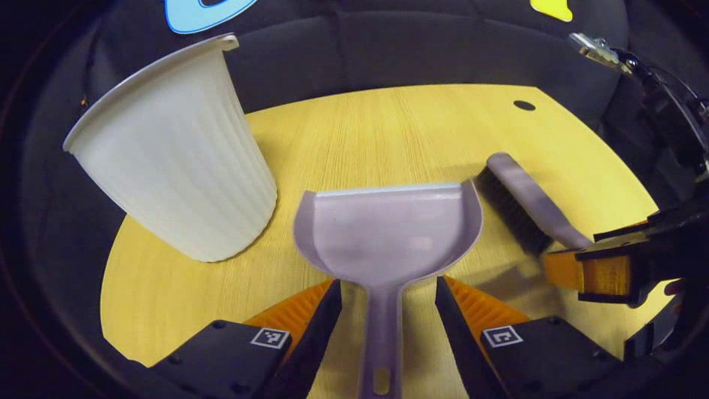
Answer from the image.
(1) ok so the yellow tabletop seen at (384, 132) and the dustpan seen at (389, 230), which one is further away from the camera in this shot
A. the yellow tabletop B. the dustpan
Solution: A
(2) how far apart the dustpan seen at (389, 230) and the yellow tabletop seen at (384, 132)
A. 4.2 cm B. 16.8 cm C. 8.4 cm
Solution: B
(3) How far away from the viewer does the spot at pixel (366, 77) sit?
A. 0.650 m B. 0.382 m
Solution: B
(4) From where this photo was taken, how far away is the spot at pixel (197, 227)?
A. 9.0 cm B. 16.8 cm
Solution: B
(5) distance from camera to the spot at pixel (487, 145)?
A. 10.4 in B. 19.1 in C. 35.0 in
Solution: A
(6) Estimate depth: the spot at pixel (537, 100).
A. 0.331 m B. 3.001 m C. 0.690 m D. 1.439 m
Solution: A
